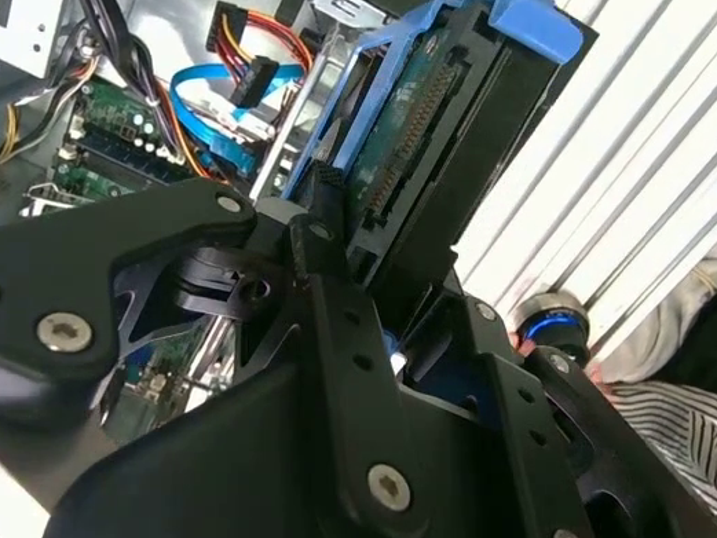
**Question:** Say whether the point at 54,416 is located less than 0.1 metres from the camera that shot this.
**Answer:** Yep

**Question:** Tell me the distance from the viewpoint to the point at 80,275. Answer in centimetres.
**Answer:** About 7.4 centimetres

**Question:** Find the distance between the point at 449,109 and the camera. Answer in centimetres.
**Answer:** About 11.5 centimetres

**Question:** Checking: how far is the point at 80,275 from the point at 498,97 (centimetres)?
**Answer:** About 8.7 centimetres

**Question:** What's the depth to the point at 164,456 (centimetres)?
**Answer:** About 6.2 centimetres

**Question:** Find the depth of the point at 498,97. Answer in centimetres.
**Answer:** About 11.4 centimetres

